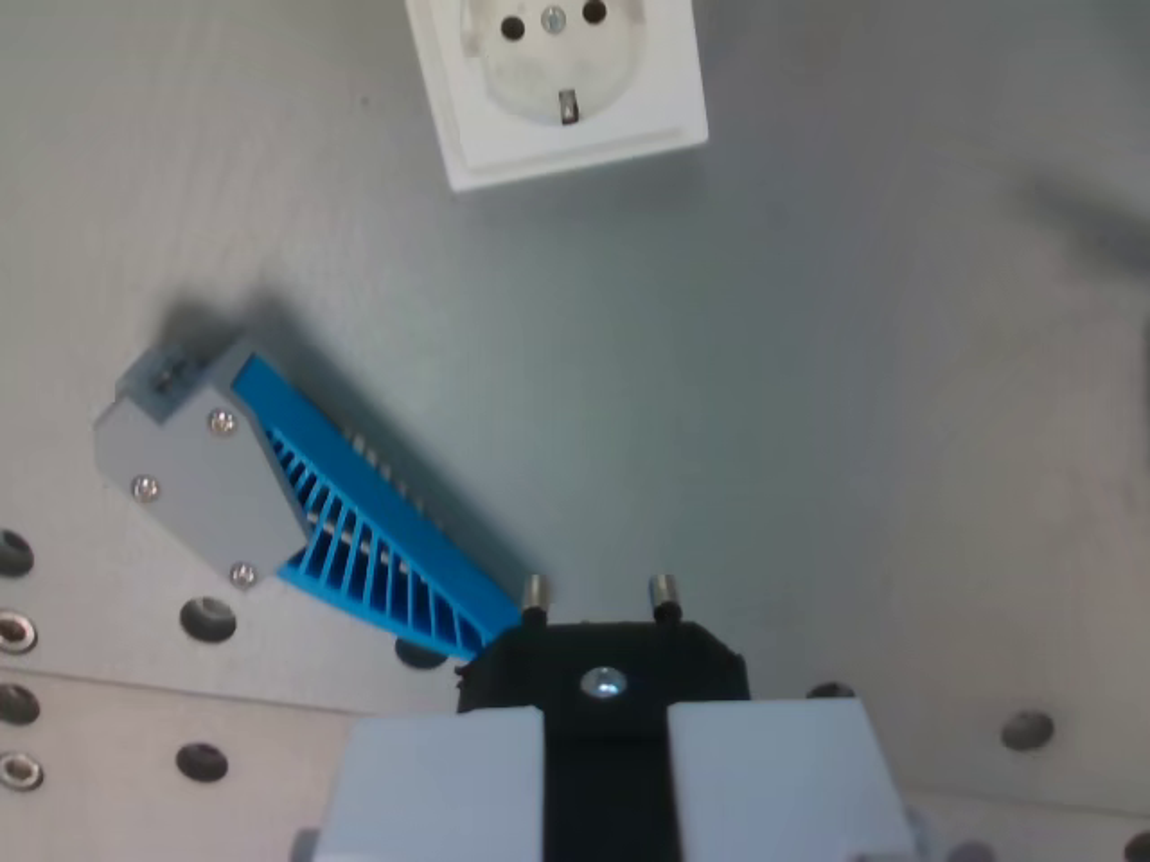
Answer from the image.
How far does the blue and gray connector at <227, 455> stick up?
Around 4.0 cm
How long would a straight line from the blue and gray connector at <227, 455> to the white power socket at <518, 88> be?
Around 12.1 cm
